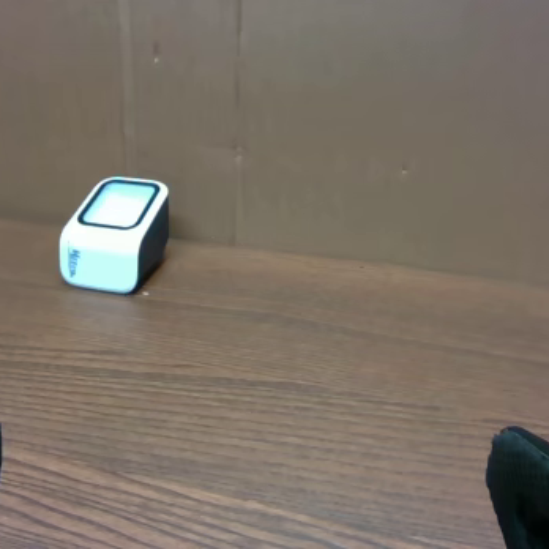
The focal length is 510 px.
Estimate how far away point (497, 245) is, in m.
0.578
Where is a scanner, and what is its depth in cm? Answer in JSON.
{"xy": [114, 235], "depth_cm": 51.8}
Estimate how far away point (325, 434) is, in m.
0.358
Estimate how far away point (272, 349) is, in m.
0.449
